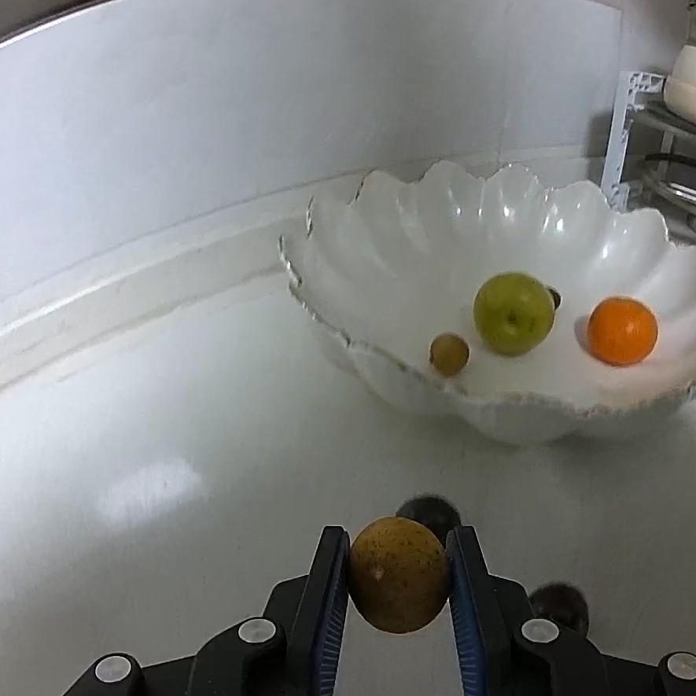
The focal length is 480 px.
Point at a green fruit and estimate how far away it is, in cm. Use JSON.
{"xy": [513, 310], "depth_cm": 26.0}
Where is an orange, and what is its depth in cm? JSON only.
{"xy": [623, 332], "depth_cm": 26.2}
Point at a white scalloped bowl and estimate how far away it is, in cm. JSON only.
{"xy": [387, 271], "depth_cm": 33.9}
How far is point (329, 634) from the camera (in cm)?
8.1
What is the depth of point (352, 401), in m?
0.275
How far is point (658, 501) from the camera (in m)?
0.222
